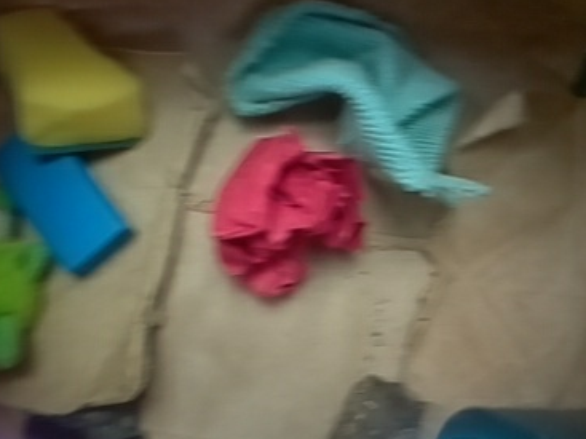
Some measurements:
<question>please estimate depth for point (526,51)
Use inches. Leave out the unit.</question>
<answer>9</answer>
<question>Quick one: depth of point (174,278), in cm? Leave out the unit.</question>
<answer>22</answer>
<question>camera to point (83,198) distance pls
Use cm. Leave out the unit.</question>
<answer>21</answer>
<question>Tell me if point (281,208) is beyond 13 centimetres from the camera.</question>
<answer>yes</answer>
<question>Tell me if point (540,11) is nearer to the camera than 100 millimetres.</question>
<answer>no</answer>
